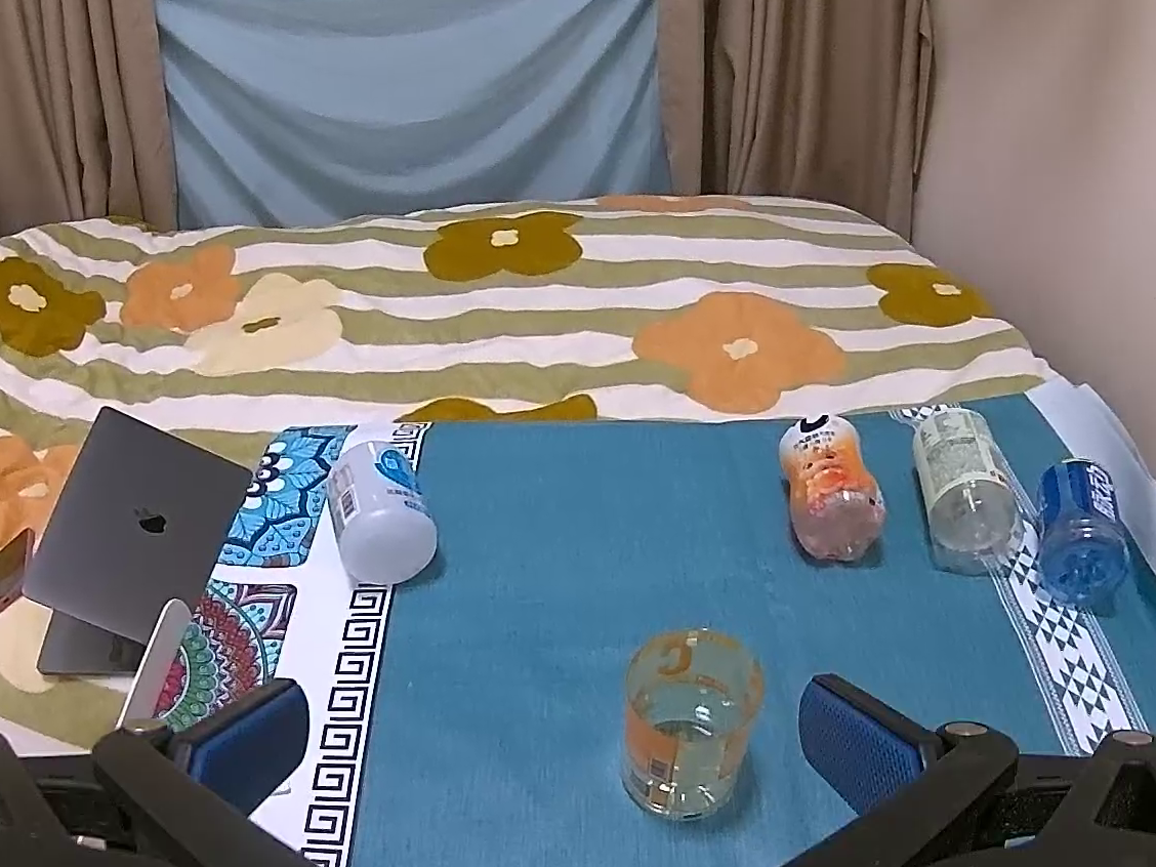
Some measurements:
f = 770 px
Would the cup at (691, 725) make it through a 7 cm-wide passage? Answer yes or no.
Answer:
yes
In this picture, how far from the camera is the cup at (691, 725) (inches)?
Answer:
12.4 in
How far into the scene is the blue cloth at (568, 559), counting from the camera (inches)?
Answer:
19.2 in
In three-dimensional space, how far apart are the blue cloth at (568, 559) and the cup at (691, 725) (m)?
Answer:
0.190 m
